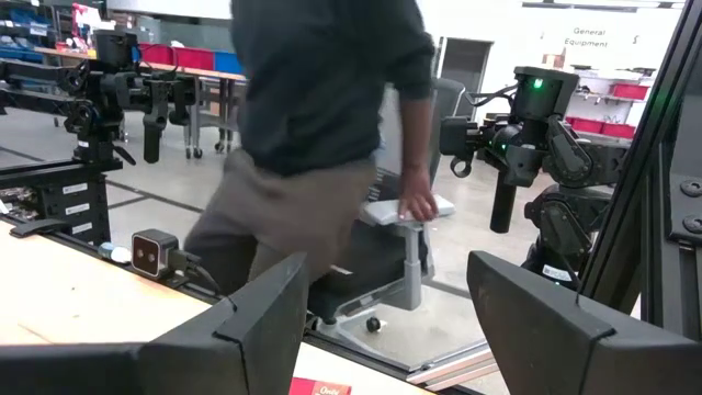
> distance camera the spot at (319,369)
32.0 centimeters.
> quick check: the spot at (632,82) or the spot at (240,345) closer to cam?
The spot at (240,345).
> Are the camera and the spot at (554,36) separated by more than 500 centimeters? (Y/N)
N.
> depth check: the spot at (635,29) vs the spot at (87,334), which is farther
The spot at (635,29).
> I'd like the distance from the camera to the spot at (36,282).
38.6 centimeters.
